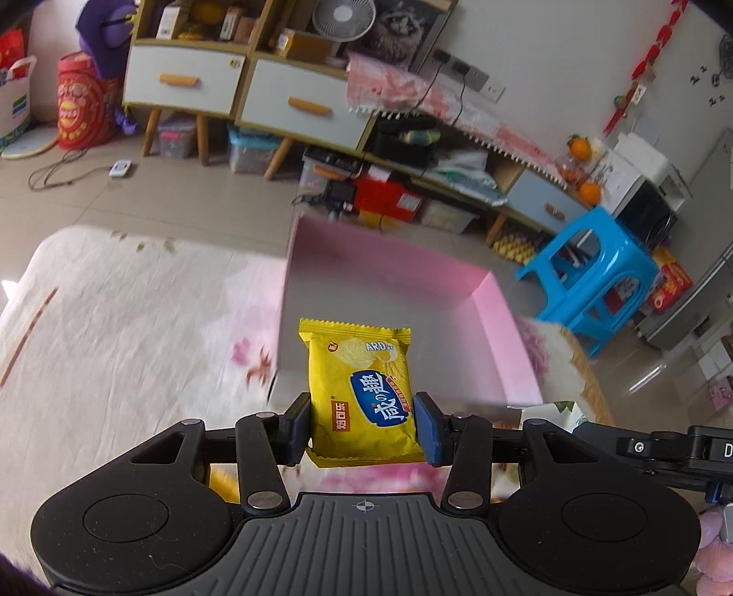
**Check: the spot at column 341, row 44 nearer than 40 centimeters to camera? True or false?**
False.

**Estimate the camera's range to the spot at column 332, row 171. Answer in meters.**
1.00 meters.

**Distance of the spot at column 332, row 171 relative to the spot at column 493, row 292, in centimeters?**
78 centimeters.

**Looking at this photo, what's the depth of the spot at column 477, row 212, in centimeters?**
119 centimeters.

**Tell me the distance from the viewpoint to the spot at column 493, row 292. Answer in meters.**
0.40 meters.

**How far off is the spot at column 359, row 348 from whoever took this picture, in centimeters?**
17 centimeters.

